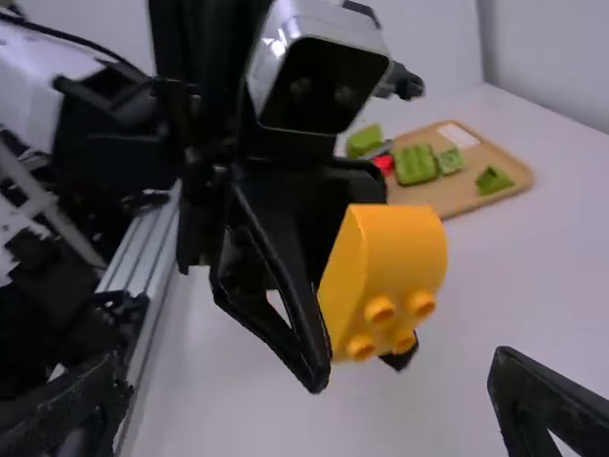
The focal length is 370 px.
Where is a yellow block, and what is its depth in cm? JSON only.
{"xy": [385, 268], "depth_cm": 10.3}
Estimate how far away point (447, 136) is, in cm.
65.1
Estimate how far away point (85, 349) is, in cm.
39.2
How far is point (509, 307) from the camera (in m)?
0.360
